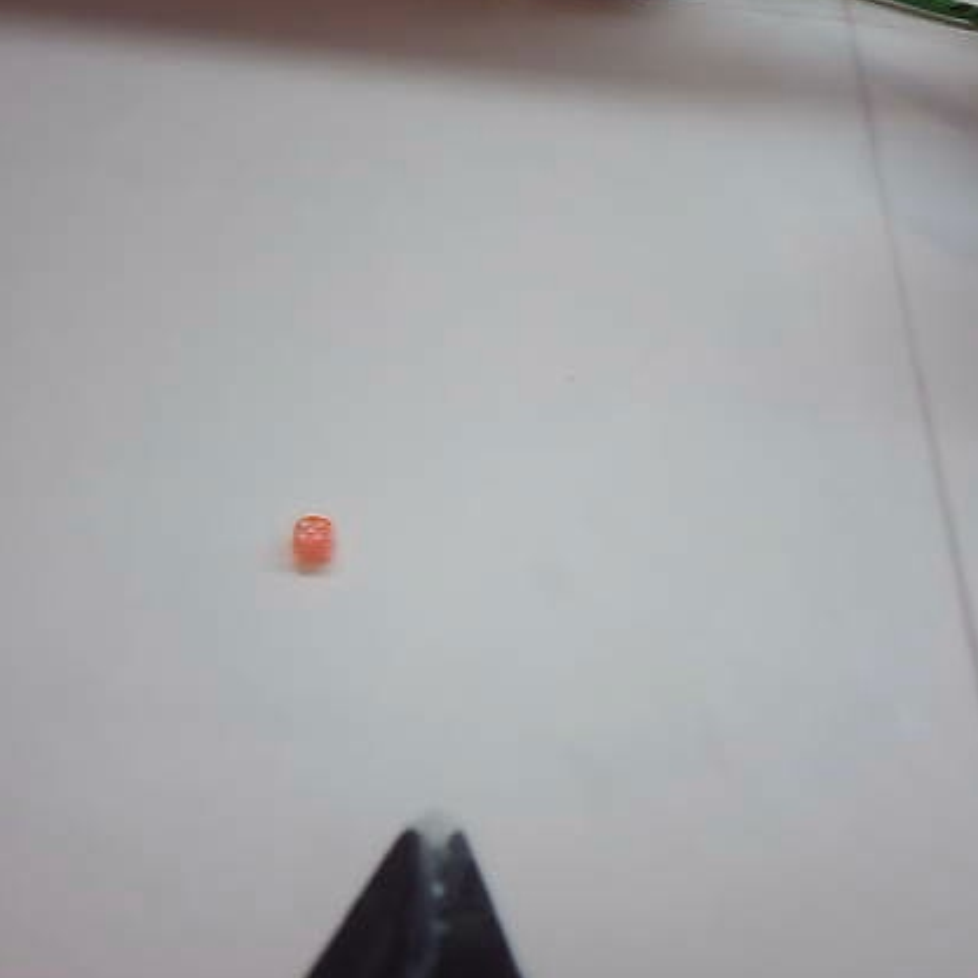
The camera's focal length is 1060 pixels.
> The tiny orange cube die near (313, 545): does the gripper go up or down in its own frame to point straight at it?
Down.
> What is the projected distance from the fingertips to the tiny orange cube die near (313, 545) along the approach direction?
216 mm.
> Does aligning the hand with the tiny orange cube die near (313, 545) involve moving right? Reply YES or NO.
NO.
